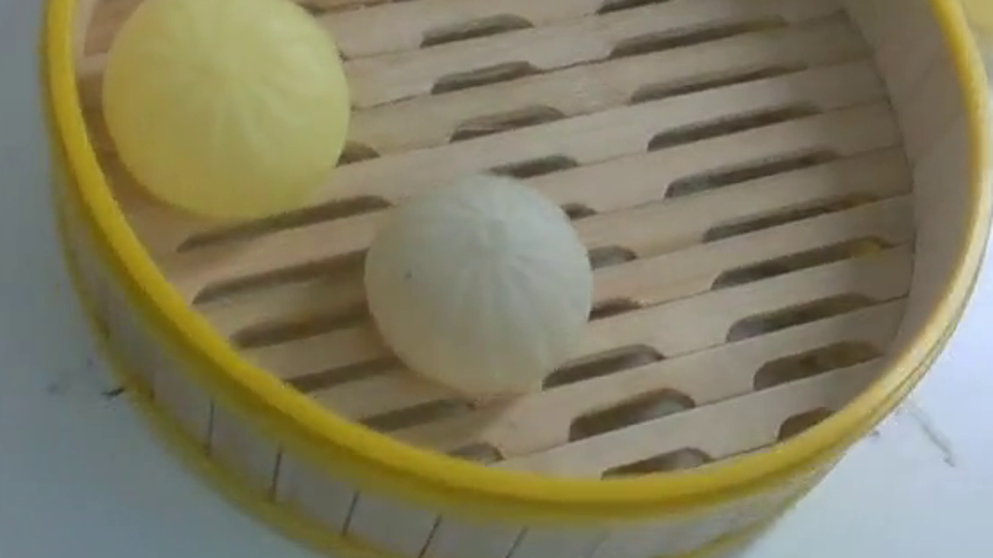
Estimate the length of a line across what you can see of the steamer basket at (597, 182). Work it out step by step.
True size ≈ 21.7 cm
Endpoints: (57, 182), (992, 182)
Apparent size = 992 - 57 = 935 px
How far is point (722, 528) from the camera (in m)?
0.375
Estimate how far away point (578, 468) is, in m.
0.367
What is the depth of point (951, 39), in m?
0.399
